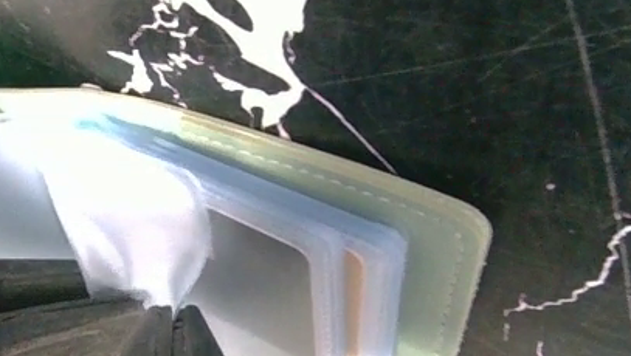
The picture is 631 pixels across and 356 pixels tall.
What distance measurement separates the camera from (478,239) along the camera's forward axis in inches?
4.54

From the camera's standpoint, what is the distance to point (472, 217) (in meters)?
0.11

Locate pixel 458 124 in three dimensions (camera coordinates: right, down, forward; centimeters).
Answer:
(2.0, -0.8, 10.4)

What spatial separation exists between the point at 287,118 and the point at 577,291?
5.4 cm

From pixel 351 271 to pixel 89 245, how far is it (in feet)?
0.20

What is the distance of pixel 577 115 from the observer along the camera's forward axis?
0.314 feet

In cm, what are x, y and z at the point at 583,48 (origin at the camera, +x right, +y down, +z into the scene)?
(3.1, -1.5, 8.9)

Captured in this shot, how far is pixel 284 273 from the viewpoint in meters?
0.14

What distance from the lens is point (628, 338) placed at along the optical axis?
119mm

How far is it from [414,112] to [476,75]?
0.01 metres

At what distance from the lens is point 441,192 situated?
0.11 m

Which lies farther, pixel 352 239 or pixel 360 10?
pixel 352 239

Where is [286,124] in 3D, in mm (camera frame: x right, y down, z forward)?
(-6, -9, 119)

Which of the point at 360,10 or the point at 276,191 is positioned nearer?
the point at 360,10

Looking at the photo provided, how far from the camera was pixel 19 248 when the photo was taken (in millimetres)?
176

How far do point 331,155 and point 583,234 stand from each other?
0.131ft

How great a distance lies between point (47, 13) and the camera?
0.12 metres

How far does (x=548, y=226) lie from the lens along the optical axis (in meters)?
0.11

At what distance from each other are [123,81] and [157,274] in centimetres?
4.4

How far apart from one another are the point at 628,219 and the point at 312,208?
0.05 metres
